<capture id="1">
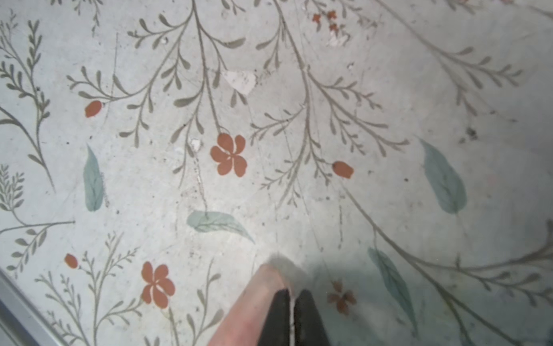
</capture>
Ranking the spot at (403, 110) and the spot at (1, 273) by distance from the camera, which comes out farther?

the spot at (1, 273)

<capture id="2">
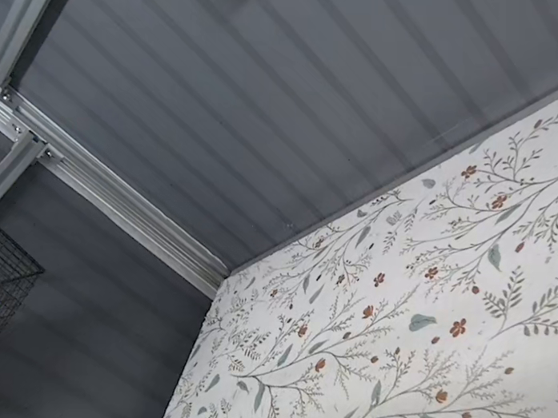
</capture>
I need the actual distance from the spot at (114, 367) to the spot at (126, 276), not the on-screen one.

14.4 centimetres

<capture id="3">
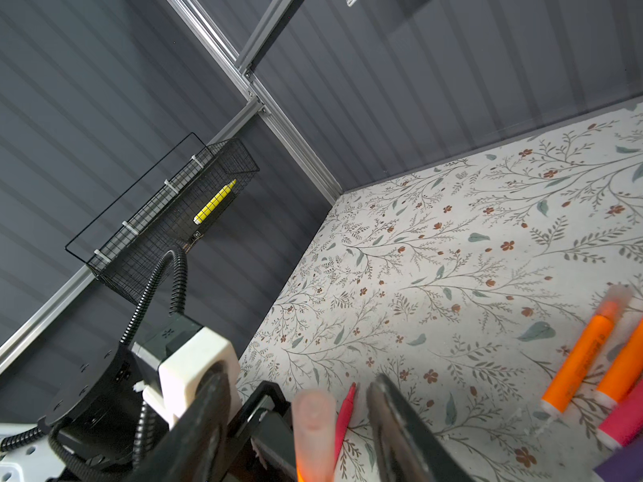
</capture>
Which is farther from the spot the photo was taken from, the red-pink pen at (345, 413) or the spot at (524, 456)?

the red-pink pen at (345, 413)

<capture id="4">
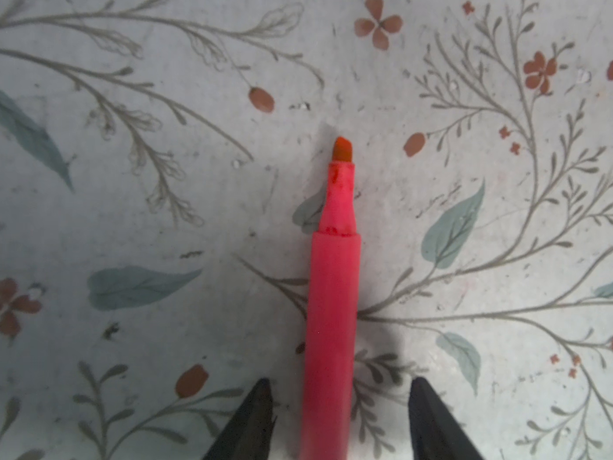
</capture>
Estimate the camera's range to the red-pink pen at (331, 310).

8.4 centimetres

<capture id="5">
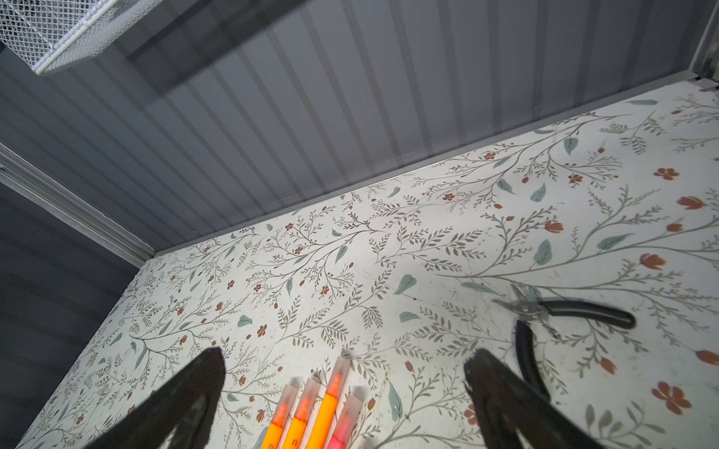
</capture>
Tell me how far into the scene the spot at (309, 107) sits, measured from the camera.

43.0 centimetres

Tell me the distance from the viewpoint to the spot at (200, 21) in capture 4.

8.7 centimetres

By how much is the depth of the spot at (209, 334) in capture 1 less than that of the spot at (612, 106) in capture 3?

33.5 centimetres

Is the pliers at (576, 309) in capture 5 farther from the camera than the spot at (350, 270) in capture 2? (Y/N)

N

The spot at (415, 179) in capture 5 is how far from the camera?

42.7 centimetres

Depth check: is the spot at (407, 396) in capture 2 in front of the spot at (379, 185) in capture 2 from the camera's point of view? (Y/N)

Y

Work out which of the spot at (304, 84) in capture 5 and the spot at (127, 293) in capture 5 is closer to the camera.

the spot at (304, 84) in capture 5

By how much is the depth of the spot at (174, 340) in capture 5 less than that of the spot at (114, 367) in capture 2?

38.5 centimetres

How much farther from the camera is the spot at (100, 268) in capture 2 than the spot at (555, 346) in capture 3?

58.0 centimetres

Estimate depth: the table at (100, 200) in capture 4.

9.2 centimetres

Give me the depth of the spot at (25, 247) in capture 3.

46.5 centimetres

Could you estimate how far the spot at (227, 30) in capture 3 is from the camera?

68.7 centimetres

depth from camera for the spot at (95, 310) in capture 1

13.7 centimetres

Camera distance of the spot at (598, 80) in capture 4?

9.2 centimetres

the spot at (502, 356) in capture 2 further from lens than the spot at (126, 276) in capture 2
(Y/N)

N

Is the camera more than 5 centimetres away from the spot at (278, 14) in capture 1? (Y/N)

Y

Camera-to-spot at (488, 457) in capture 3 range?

26.9 centimetres

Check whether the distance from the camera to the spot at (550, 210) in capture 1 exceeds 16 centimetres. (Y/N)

N

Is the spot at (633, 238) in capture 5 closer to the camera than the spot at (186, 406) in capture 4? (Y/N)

N

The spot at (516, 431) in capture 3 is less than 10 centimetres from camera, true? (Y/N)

N

